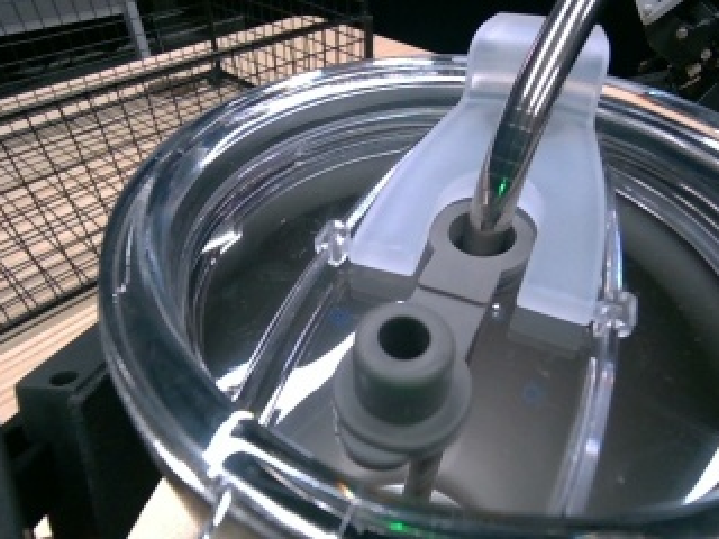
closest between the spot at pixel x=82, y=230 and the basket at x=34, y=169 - the spot at pixel x=82, y=230
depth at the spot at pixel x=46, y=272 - 29 cm
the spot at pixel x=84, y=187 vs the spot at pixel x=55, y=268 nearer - the spot at pixel x=55, y=268
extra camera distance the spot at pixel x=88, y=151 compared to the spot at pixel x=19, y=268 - 10 cm
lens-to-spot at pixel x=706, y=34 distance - 28 cm
